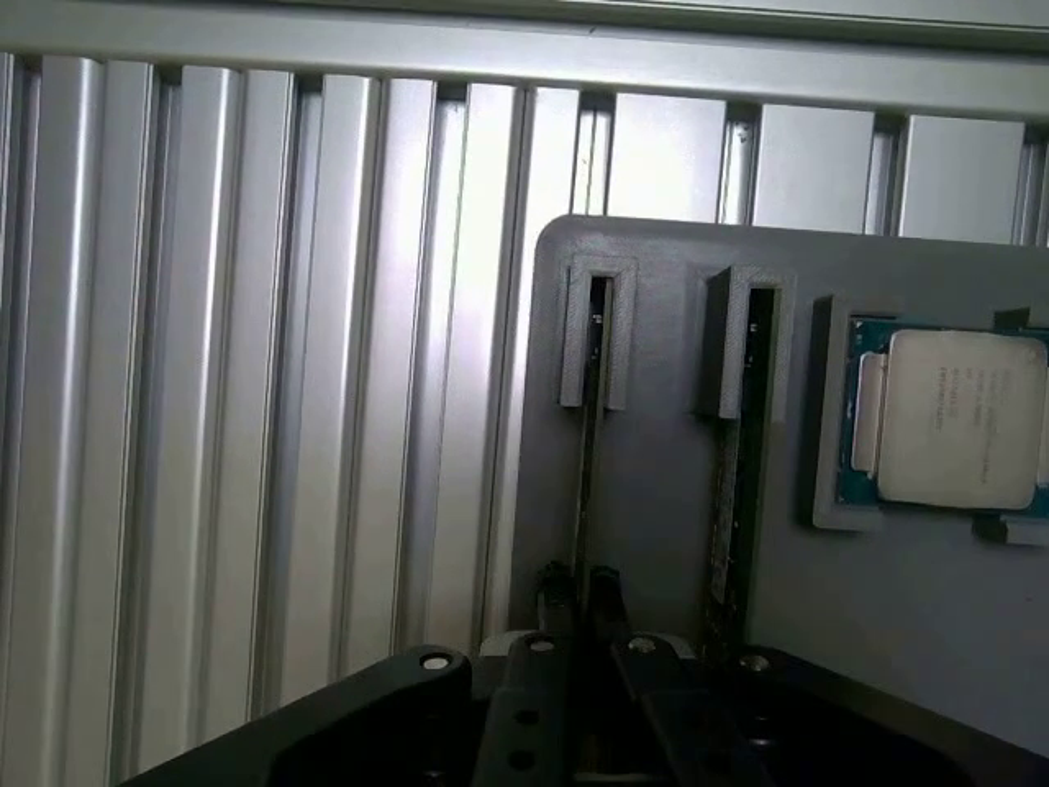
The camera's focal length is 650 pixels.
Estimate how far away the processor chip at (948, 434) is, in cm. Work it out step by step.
Actual span ≈ 4.2 cm
Edges: (943, 508), (956, 329)
Span in pixels = √((956 − 943)² + (508 − 329)²) = 179 px
Depth = focal length × actual span / span in pixels = 650 × 4.2 / 179 = 15.3 cm
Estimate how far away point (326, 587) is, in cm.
18.1
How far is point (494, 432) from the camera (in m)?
0.179
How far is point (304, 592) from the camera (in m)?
0.181
